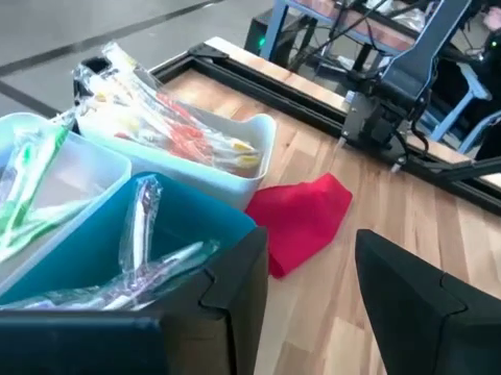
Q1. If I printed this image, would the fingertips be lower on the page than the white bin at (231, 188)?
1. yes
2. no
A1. 1. yes

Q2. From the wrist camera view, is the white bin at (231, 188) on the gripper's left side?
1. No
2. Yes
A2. 2. Yes

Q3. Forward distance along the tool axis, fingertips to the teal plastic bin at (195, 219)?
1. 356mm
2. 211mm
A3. 2. 211mm

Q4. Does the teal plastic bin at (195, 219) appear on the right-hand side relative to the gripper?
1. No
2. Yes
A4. 1. No

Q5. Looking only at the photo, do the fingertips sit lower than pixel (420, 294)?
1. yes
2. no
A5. 2. no

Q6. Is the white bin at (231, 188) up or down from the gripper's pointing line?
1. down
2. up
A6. 1. down

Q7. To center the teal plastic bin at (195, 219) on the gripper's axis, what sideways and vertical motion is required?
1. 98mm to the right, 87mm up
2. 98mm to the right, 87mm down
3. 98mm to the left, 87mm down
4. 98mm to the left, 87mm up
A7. 3. 98mm to the left, 87mm down

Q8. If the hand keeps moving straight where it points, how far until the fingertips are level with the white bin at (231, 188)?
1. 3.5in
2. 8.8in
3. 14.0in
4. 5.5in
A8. 2. 8.8in

